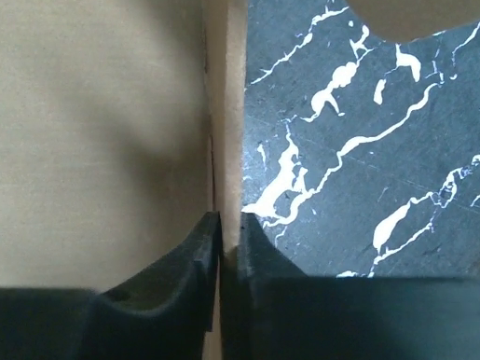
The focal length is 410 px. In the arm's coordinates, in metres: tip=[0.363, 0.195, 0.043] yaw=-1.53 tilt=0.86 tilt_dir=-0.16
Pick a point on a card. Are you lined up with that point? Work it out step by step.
Card: at (31, 123)
Spot straight below the gripper: (227, 220)
Offset right in the image ≈ -0.072 m
Offset up in the image ≈ 0.037 m
Image right, in the arm's axes = (cos(yaw), sin(yaw)) = (cos(-1.53), sin(-1.53)) = (0.041, -0.999)
Image up, in the arm's axes = (-sin(yaw), cos(yaw)) = (0.999, 0.041)
Move = offset right × image right + offset up × image up = -0.072 × (0.041, -0.999) + 0.037 × (0.999, 0.041) = (0.034, 0.073) m
New position = tip + move = (0.363, 0.195) + (0.034, 0.073) = (0.397, 0.268) m
Length of the move = √(0.034² + 0.073²) = 0.081 m
Lined up (within 0.02 m)? 0.081 ≥ 0.02, so no
